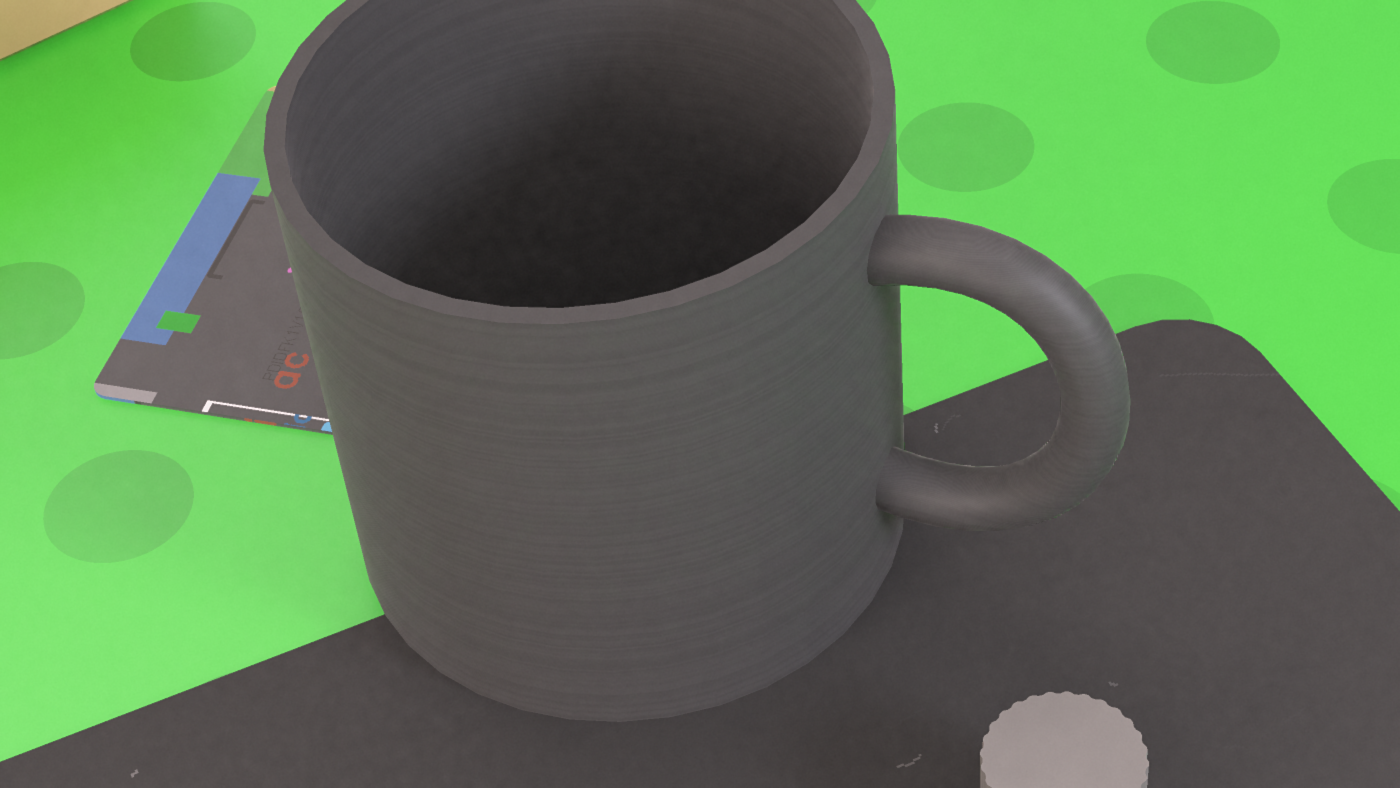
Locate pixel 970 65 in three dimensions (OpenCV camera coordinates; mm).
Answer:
(52, -63, 511)

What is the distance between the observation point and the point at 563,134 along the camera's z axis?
434 mm

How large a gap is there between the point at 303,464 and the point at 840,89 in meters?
0.117

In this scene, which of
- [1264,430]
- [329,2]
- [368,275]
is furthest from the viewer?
[329,2]

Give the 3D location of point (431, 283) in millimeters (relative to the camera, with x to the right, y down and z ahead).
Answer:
(-44, -18, 440)

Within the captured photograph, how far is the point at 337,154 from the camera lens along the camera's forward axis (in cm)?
40.3

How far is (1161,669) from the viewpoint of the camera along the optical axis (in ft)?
1.333

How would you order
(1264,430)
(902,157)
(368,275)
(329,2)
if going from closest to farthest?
1. (368,275)
2. (1264,430)
3. (902,157)
4. (329,2)

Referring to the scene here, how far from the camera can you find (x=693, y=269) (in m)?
0.455

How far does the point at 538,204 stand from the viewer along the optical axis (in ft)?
1.455

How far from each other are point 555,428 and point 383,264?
0.077m

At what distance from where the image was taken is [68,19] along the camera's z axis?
21.07 inches

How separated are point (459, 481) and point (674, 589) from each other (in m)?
0.036

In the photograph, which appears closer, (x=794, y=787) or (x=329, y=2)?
(x=794, y=787)

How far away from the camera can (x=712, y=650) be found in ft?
1.305

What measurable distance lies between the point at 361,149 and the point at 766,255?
8.6 cm

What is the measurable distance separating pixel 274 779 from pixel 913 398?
125 mm

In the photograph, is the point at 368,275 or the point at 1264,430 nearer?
the point at 368,275

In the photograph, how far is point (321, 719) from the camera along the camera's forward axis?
0.411 metres

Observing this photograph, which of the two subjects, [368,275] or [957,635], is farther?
[957,635]

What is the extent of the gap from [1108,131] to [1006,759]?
16.3 centimetres

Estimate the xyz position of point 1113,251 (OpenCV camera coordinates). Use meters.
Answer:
(0.073, -0.025, 0.472)

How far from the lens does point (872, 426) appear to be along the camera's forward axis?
0.394 m
